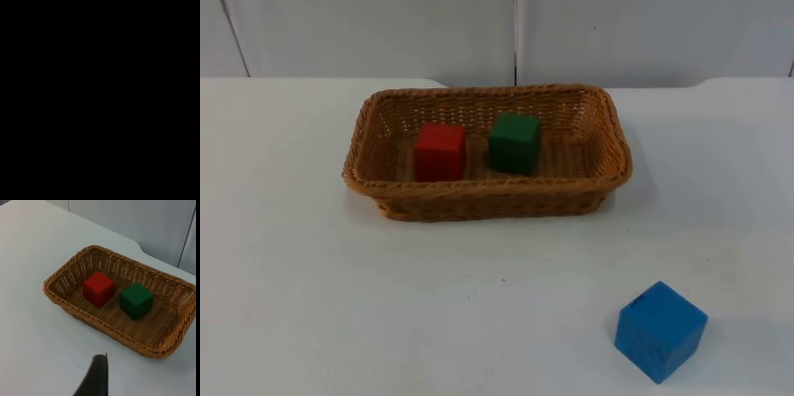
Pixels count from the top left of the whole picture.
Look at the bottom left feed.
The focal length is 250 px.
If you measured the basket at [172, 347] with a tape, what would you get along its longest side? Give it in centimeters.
29.3 centimeters

